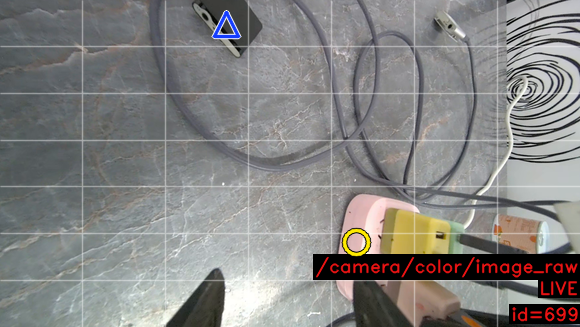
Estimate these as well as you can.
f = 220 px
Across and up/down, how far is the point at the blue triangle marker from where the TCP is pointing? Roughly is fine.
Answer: 4 cm left; 9 cm up
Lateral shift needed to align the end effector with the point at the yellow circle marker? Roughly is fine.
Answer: 6 cm right
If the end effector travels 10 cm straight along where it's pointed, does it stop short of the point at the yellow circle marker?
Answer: no
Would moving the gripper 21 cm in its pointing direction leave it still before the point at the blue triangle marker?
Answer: no
